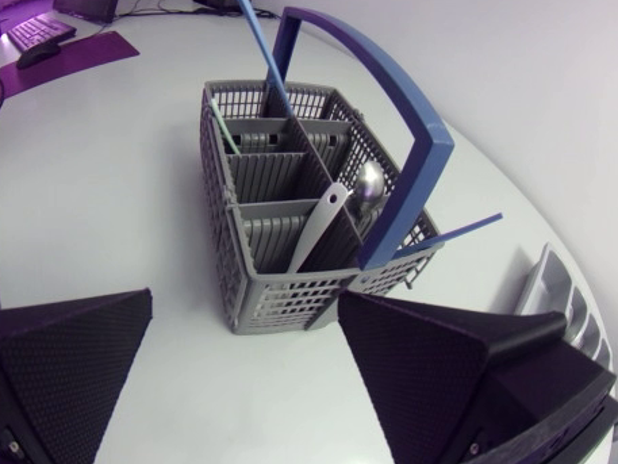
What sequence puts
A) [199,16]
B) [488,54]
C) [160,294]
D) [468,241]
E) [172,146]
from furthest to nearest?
[199,16] → [488,54] → [468,241] → [172,146] → [160,294]

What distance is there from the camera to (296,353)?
258 millimetres

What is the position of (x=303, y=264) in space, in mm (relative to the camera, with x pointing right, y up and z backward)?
(-4, -25, -238)

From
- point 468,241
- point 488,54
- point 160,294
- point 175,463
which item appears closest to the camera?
point 175,463

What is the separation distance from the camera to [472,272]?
15.17 inches

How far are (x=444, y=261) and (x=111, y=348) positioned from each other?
391 millimetres

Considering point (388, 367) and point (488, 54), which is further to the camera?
point (488, 54)

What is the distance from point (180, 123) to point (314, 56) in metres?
0.472

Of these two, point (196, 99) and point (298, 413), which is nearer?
point (298, 413)

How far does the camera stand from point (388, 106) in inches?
24.32

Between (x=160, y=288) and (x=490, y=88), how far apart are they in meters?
0.744

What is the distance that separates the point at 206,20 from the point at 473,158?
834 mm

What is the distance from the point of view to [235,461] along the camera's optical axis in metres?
0.186

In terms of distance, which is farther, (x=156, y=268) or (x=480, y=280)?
(x=480, y=280)

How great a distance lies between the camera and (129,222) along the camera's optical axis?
0.281 meters

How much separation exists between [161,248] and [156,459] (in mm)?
199

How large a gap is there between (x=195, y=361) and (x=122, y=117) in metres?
0.372

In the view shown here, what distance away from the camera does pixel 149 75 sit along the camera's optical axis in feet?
1.538

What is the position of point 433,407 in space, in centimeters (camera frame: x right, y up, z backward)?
(2.9, -3.7, -5.5)

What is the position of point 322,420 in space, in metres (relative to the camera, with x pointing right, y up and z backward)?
(0.019, -0.159, -0.227)

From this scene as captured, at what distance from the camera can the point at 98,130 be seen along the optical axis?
0.347m

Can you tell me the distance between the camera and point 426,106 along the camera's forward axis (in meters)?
0.131

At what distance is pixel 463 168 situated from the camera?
0.552 m
